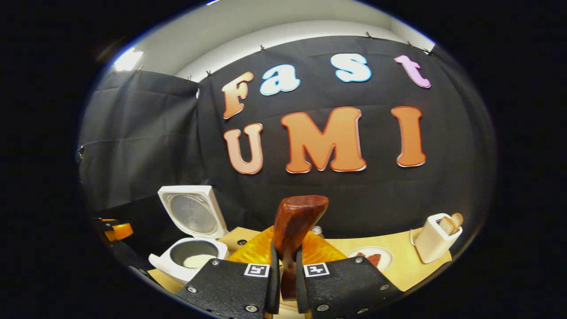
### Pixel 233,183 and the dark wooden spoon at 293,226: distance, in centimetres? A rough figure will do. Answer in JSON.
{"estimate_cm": 98}

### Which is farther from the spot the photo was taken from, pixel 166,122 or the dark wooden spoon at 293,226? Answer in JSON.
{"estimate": "pixel 166,122"}

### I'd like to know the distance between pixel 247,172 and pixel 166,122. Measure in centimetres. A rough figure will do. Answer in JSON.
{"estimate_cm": 75}

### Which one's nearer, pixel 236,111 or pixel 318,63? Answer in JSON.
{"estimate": "pixel 318,63"}

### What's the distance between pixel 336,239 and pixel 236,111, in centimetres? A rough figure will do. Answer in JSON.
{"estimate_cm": 102}

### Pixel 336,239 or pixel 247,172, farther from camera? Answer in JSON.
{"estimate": "pixel 247,172"}

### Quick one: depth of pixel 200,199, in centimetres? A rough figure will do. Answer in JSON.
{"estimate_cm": 35}

